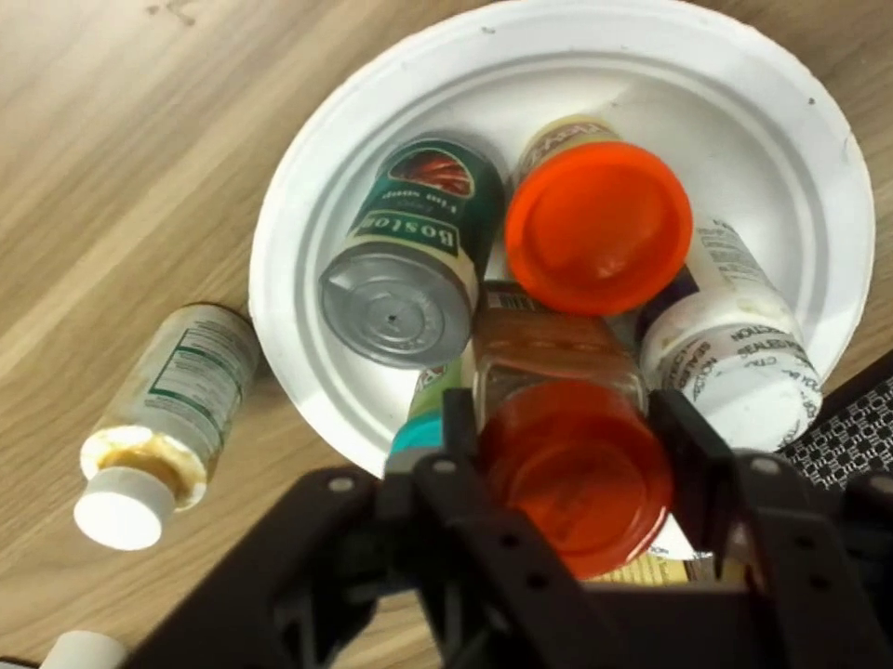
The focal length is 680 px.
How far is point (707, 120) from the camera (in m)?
0.22
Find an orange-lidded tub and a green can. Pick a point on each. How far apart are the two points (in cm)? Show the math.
Orange-lidded tub: at (600, 228), depth ≈ 18.8 cm
Green can: at (428, 224), depth ≈ 18.7 cm
Offset across the image ≈ 4.7 cm
Depth offset = 18.8 − 18.7 = 0.1 cm
Total distance = √(offset across the image² + depth offset²) = √(4.7² + 0.1²) = 4.7 cm
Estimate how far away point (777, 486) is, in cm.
11.8
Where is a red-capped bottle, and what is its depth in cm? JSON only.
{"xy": [549, 347], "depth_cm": 17.7}
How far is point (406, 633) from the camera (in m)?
0.41
